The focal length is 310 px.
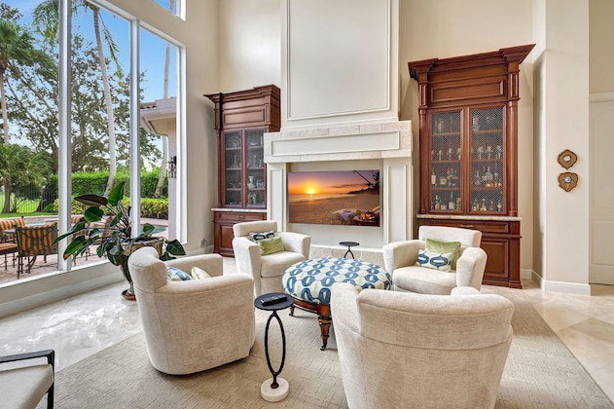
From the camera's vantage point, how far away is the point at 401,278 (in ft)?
10.4

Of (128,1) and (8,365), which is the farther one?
(128,1)

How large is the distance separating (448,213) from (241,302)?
132 inches

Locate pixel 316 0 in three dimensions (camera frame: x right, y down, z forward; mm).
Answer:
(151, -3220, 4979)

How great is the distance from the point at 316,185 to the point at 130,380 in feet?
11.8

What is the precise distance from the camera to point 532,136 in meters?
4.39

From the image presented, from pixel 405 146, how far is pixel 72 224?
14.6 ft

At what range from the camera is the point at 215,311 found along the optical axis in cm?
208

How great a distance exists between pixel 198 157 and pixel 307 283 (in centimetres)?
408

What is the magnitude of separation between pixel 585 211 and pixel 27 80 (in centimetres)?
659

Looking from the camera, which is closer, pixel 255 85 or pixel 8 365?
pixel 8 365

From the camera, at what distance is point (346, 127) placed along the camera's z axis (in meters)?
4.74

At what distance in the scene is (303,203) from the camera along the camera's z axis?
5.20 metres

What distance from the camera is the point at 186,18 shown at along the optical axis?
18.2ft

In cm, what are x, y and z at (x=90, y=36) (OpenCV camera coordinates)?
(-285, -221, 413)

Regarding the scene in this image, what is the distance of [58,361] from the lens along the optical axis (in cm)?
233

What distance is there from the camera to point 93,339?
2.69m

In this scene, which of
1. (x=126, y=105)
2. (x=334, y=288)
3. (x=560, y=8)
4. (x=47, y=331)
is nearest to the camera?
(x=334, y=288)

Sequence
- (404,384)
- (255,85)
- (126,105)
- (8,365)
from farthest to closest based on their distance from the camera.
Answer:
1. (255,85)
2. (126,105)
3. (8,365)
4. (404,384)

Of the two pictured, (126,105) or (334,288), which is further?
(126,105)

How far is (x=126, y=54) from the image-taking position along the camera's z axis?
4.60m

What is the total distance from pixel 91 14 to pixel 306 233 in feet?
14.0

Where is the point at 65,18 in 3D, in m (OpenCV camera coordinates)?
(-2.89, -2.22, 3.76)
